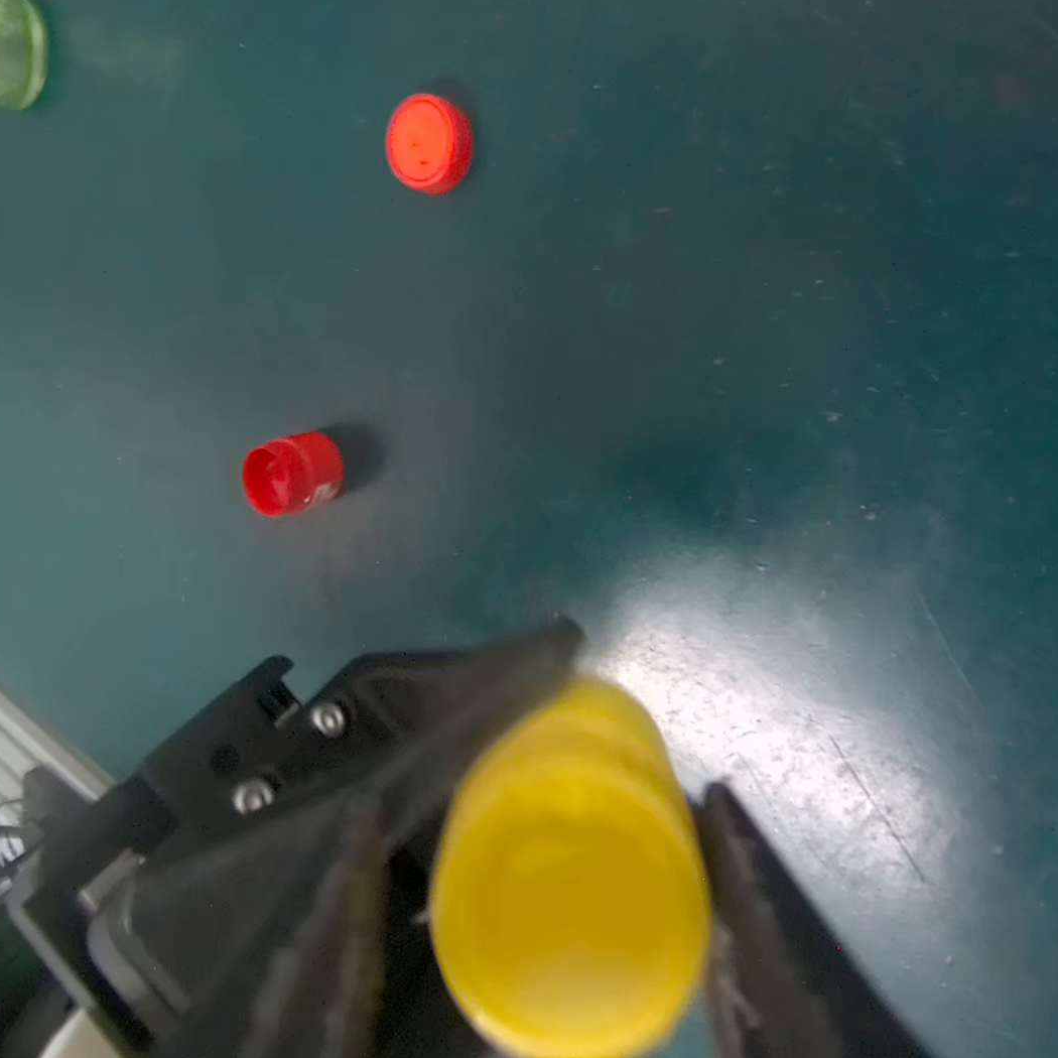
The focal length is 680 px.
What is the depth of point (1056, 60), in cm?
19.0
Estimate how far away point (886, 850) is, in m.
0.24
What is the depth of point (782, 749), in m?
0.25
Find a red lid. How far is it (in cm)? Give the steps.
Location: (426, 143)
Opposite edges: (387, 132), (472, 155)
Apparent size = sqrt((472 - 387)^2 + (155 - 132)^2) = 88 px
True size ≈ 3.5 cm
Distance from the camera = focal length * true size / apparent size = 680 * 3.5 / 88 = 27.0 cm
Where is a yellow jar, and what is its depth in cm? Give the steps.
Location: (621, 937)
Opposite edges: (430, 909), (697, 844)
Apparent size = sqrt((697 - 430)^2 + (909 - 844)^2) = 275 px
True size ≈ 3.2 cm
Distance from the camera = focal length * true size / apparent size = 680 * 3.2 / 275 = 7.9 cm
